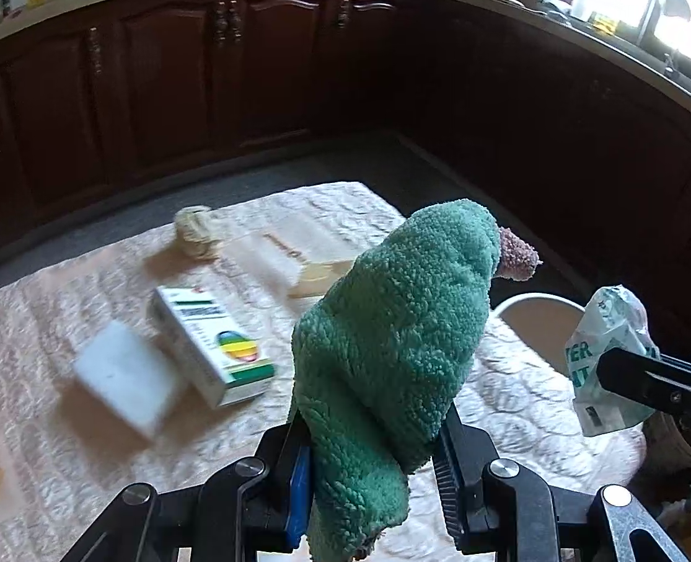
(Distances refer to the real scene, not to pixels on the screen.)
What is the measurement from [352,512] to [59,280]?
1.291 feet

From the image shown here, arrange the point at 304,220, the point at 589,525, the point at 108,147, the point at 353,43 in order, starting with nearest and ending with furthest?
the point at 589,525, the point at 304,220, the point at 108,147, the point at 353,43

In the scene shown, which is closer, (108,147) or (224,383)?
(224,383)

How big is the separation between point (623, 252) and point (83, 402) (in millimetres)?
1345

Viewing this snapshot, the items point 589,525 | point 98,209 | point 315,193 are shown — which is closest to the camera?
point 589,525

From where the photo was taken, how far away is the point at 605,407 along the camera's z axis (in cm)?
12.2

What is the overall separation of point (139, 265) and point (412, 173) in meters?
1.393

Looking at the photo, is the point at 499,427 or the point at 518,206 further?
the point at 518,206

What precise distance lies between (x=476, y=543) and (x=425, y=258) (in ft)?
0.221

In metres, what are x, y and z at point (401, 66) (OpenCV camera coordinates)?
(0.228, -0.943, 1.479)

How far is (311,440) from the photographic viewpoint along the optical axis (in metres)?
0.087

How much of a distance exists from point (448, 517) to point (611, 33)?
192.1cm

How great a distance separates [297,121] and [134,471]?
1427mm

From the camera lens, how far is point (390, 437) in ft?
0.283

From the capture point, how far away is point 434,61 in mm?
1362

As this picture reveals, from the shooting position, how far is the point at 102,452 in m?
0.220

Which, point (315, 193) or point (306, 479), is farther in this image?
point (315, 193)

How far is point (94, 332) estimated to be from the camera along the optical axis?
28.7 cm

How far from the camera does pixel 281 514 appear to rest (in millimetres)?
67

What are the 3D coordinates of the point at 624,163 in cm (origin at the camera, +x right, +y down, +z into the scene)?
(82.8, -37.5, 89.1)

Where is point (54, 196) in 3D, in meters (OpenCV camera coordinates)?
(-0.982, -0.300, 0.988)

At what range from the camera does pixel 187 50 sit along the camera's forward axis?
97.1 centimetres

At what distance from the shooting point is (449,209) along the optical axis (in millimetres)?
104
